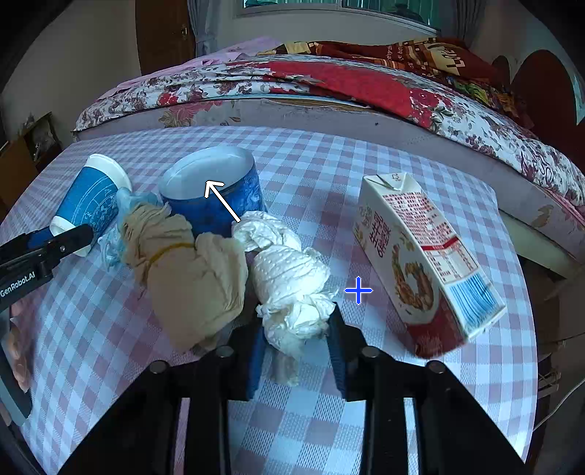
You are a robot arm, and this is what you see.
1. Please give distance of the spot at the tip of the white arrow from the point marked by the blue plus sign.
About 116 mm.
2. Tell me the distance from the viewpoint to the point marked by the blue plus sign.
About 136 mm.
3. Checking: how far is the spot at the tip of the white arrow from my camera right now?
About 129 mm.
